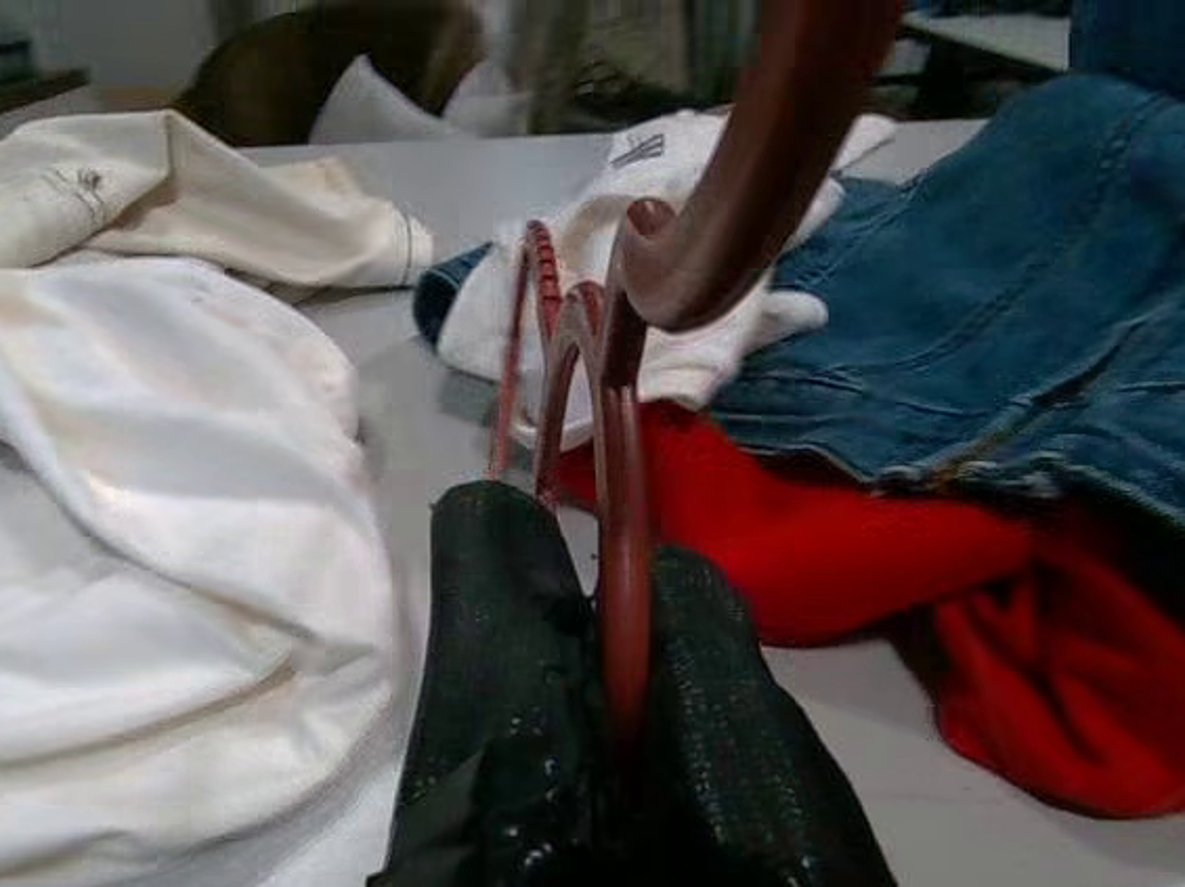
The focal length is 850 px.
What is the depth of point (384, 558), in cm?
21.8
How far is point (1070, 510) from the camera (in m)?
0.17
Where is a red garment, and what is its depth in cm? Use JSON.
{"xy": [827, 556], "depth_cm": 20.5}
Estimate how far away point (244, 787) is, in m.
0.18
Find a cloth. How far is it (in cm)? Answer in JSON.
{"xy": [1003, 351], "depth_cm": 24.4}
